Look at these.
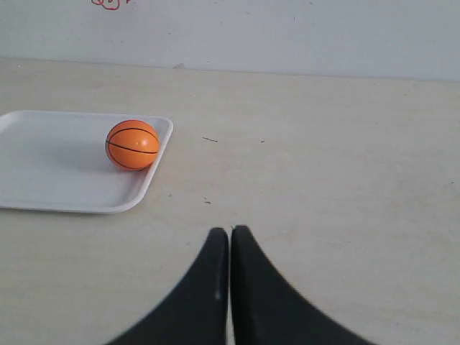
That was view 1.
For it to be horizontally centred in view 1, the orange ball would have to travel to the right.
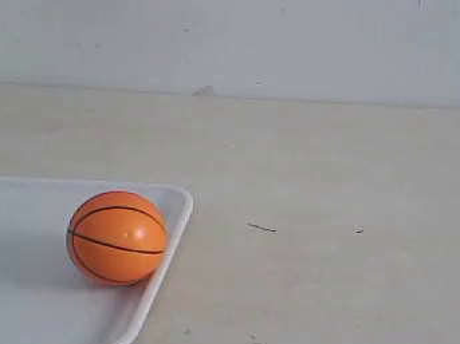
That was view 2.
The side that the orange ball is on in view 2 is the left.
